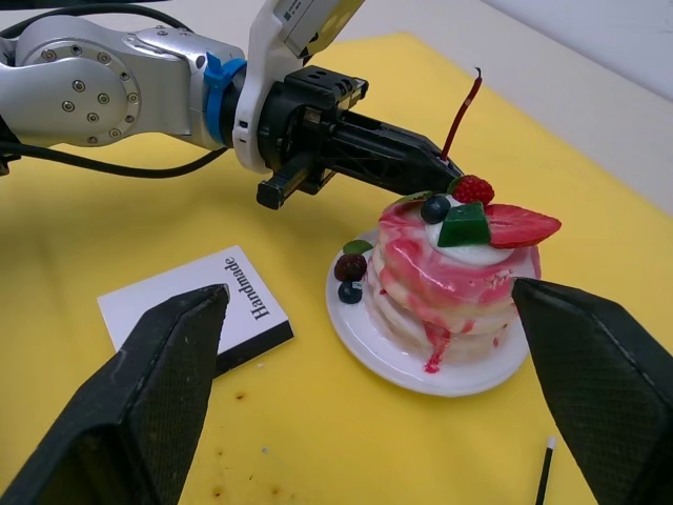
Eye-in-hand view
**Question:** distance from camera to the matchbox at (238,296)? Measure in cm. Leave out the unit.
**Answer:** 23.5

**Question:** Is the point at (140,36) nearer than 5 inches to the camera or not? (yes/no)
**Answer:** No.

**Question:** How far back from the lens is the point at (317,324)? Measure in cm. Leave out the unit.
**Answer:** 23.9

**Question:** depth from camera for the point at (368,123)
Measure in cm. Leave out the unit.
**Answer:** 22.6

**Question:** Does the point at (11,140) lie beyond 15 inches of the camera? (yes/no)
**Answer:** No.

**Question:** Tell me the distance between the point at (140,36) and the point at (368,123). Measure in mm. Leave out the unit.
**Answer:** 134

